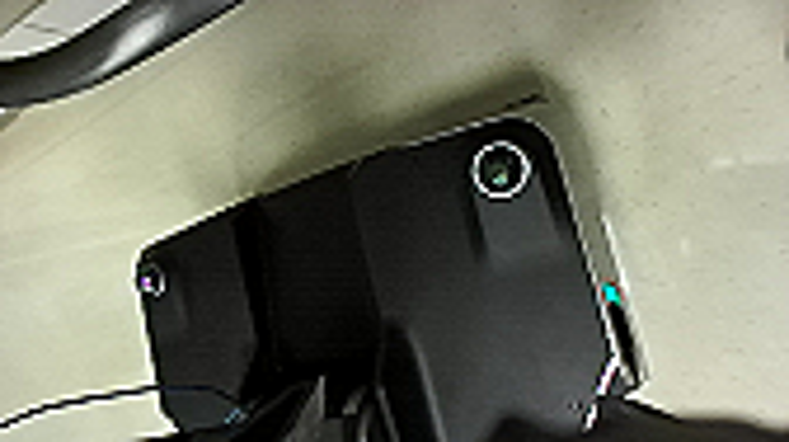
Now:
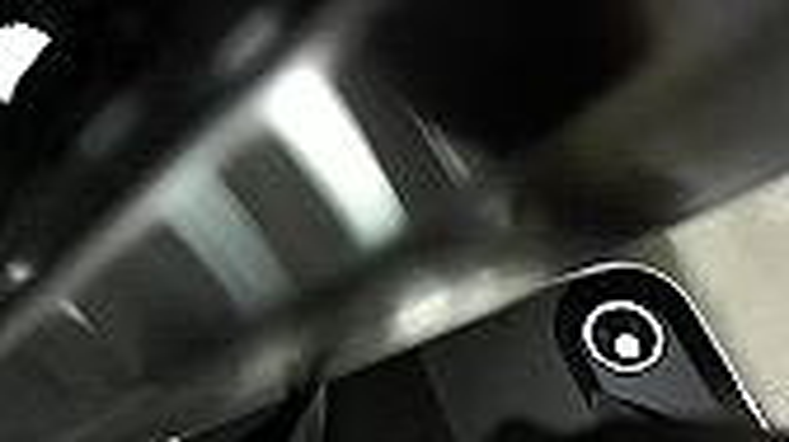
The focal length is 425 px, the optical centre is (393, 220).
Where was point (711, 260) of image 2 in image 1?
[619, 170]
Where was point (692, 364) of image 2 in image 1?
[543, 198]
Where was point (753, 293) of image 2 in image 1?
[645, 202]
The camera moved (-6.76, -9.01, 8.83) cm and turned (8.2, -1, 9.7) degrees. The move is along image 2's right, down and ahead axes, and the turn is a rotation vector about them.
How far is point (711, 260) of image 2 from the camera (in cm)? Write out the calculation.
Match in image 1: (619, 170)
Lens distortion: small
Corrected for the turn = (619, 170) rotated by (-8.2, 1, -9.7) degrees = (619, 193)
Disparity in x = 619 - 711 = -92 px
Pixels from centre = 619 - 393 = 226 px
Depth = (focal length · move right - pixels from centre · move ahead) / disparity = (425 · (-6.76) - 226 · 8.83) / (-92) = (-2873 - 1995.58) / (-92) = -4868.58 / (-92) = 52.9 cm
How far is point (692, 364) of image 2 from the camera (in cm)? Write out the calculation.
Match in image 1: (543, 198)
Lens distortion: small
Corrected for the turn = (543, 198) rotated by (-8.2, 1, -9.7) degrees = (550, 233)
Disparity in x = 550 - 692 = -142 px
Pixels from centre = 550 - 393 = 157 px
Depth = (focal length · move right - pixels from centre · move ahead) / disparity = (425 · (-6.76) - 157 · 8.83) / (-142) = (-2873 - 1386.31) / (-142) = -4259.31 / (-142) = 30.0 cm
